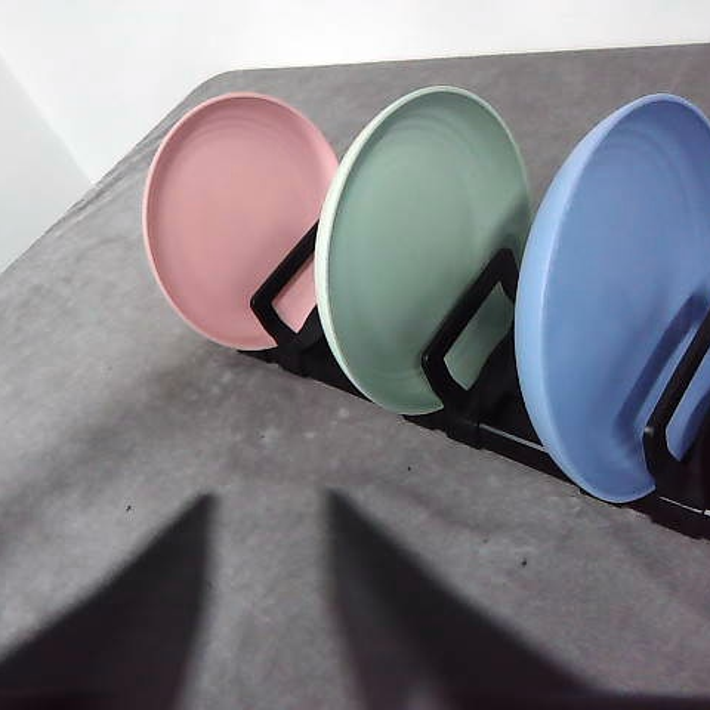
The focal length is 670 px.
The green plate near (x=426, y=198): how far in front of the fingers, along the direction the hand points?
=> 0.322 m
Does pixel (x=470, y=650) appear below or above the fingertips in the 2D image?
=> Below
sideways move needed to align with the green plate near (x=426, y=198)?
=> Right by 0.101 m
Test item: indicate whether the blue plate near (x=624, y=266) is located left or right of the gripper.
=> Right
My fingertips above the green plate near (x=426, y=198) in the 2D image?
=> No
